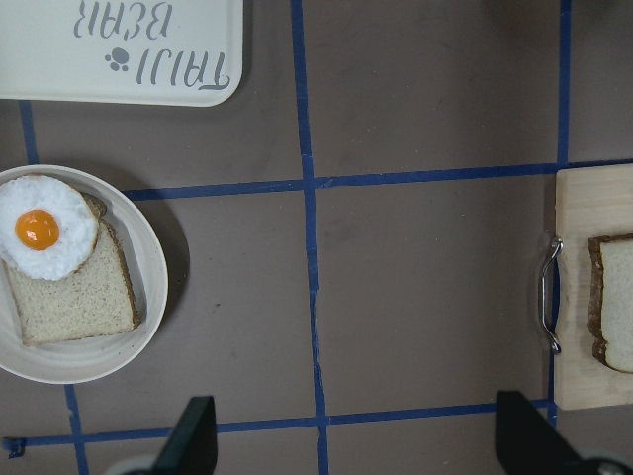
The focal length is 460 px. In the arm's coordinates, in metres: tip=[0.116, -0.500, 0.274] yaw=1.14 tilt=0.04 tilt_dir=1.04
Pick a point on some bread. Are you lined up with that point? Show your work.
Bread: at (609, 251)
Spot straight below the gripper: (321, 265)
Offset right in the image ≈ 0.259 m
Offset up in the image ≈ 0.009 m
Image right, in the arm's axes = (cos(yaw), sin(yaw)) = (cos(1.14), sin(1.14)) = (0.418, 0.909)
Image up, in the arm's axes = (-sin(yaw), cos(yaw)) = (-0.909, 0.418)
Move = offset right × image right + offset up × image up = 0.259 × (0.418, 0.909) + 0.009 × (-0.909, 0.418) = (0.100, 0.239) m
New position = tip + move = (0.116, -0.500) + (0.100, 0.239) = (0.216, -0.261) m
Distance to move = √(0.100² + 0.239²) = 0.259 m
Lined up (within 0.02 m)? 0.259 ≥ 0.02, so no
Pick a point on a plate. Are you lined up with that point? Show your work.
Plate: at (89, 358)
Spot straight below the gripper: (321, 265)
Offset right in the image ≈ -0.221 m
Offset up in the image ≈ -0.082 m
Image right, in the arm's axes = (cos(yaw), sin(yaw)) = (cos(1.14), sin(1.14)) = (0.418, 0.909)
Image up, in the arm's axes = (-sin(yaw), cos(yaw)) = (-0.909, 0.418)
Move = offset right × image right + offset up × image up = -0.221 × (0.418, 0.909) + (-0.082) × (-0.909, 0.418) = (-0.018, -0.235) m
New position = tip + move = (0.116, -0.500) + (-0.018, -0.235) = (0.098, -0.735) m
Distance to move = √((-0.018)² + (-0.235)²) = 0.236 m
Lined up (within 0.02 m)? 0.236 ≥ 0.02, so no
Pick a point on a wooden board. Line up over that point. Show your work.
Wooden board: at (594, 197)
Spot straight below the gripper: (321, 265)
Offset right in the image ≈ 0.250 m
Offset up in the image ≈ 0.058 m
Image right, in the arm's axes = (cos(yaw), sin(yaw)) = (cos(1.14), sin(1.14)) = (0.418, 0.909)
Image up, in the arm's axes = (-sin(yaw), cos(yaw)) = (-0.909, 0.418)
Move = offset right × image right + offset up × image up = 0.250 × (0.418, 0.909) + 0.058 × (-0.909, 0.418) = (0.052, 0.251) m
New position = tip + move = (0.116, -0.500) + (0.052, 0.251) = (0.168, -0.249) m
Distance to move = √(0.052² + 0.251²) = 0.256 m
Lined up already (within 0.02 m)? 0.256 ≥ 0.02, so no
